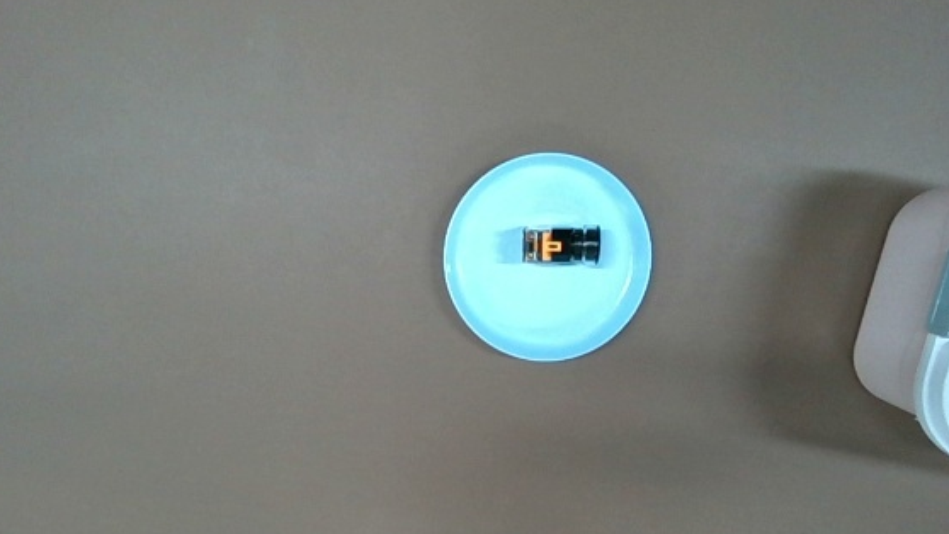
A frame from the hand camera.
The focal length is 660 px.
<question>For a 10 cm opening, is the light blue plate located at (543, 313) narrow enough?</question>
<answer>no</answer>
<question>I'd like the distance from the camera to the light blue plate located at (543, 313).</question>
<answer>Roughly 61.3 cm from the viewpoint.</answer>
